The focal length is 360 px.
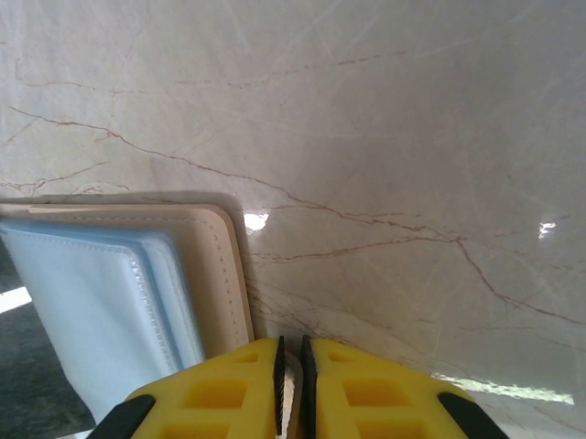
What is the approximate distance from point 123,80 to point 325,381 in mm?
73

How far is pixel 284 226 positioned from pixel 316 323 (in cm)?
2.6

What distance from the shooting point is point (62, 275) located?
95mm

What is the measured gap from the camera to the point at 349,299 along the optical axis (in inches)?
3.20

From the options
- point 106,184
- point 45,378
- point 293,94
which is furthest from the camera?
point 45,378

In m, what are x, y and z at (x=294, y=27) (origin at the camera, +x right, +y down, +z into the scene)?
(0.001, -0.033, 0.061)

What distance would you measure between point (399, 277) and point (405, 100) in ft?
0.12

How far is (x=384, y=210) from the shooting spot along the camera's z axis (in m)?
0.07

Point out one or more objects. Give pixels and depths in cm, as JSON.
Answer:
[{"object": "wallet", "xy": [227, 274], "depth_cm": 8.4}, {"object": "table", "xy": [385, 136], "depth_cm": 6.4}]

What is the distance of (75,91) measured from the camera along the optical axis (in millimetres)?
79

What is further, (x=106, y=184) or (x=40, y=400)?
(x=40, y=400)

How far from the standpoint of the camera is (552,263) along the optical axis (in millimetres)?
65

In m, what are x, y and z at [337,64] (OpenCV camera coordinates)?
(0.008, -0.027, 0.062)

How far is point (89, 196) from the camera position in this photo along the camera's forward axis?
0.09m

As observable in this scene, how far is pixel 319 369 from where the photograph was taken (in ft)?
0.24

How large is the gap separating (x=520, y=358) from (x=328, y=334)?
41 mm

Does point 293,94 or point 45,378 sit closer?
point 293,94

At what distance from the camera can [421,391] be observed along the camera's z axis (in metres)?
0.06
